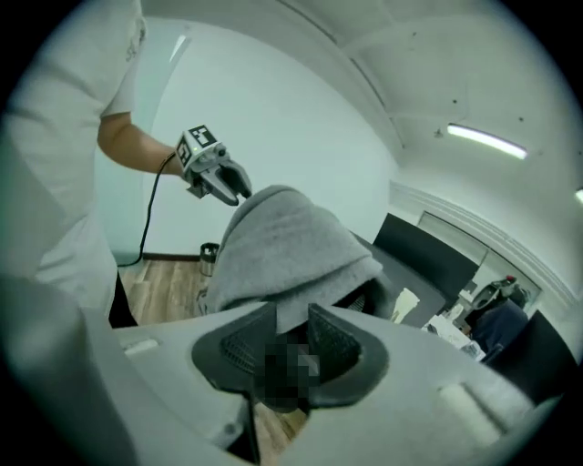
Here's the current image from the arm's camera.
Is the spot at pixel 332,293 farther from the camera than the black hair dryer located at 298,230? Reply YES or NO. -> I can't find the black hair dryer in this picture.
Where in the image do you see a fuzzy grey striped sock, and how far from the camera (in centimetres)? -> I don't see the fuzzy grey striped sock anywhere in the frame.
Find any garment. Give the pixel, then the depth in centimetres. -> 282,245, 13.7 centimetres
